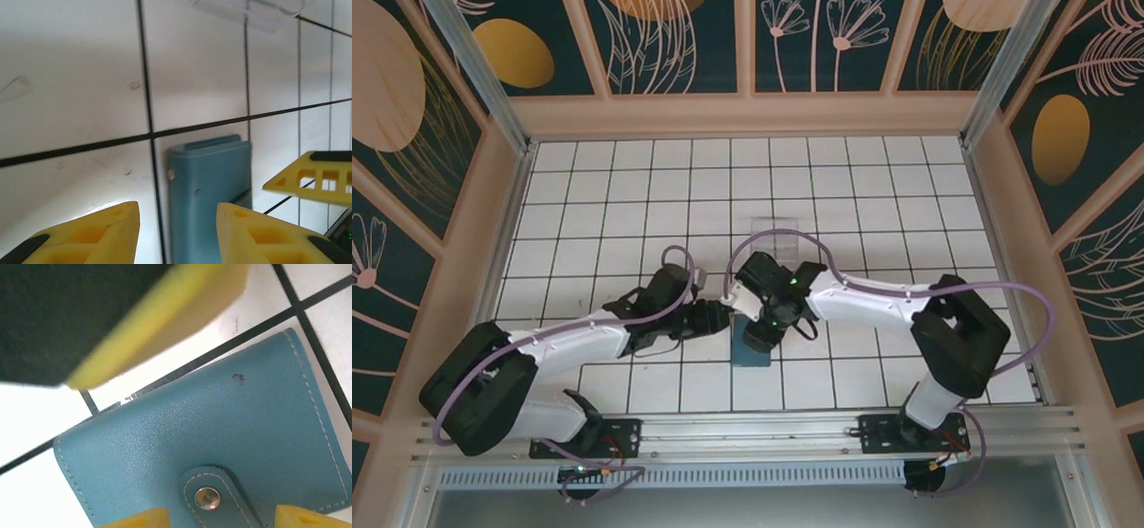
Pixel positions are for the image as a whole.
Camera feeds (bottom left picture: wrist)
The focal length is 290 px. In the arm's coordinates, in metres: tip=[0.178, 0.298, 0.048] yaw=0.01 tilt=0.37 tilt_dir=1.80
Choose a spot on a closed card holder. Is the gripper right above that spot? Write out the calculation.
Closed card holder: at (201, 435)
Spot straight below the gripper: (224, 501)
Error right in the image ~ -0.008 m
Error up in the image ~ 0.026 m
Image right, in the arm's axes = (cos(yaw), sin(yaw)) = (cos(0.01), sin(0.01)) = (1.000, 0.010)
Image up, in the arm's axes = (-sin(yaw), cos(yaw)) = (-0.010, 1.000)
Move = error right * image right + error up * image up = -0.008 * (1.000, 0.010) + 0.026 * (-0.010, 1.000) = (-0.008, 0.026) m
Target = tip + move = (0.178, 0.298) + (-0.008, 0.026) = (0.170, 0.324) m
Length of the move = sqrt((-0.008)**2 + 0.026**2) = 0.027 m
Lined up (within 0.02 m)? 0.027 >= 0.02, so no
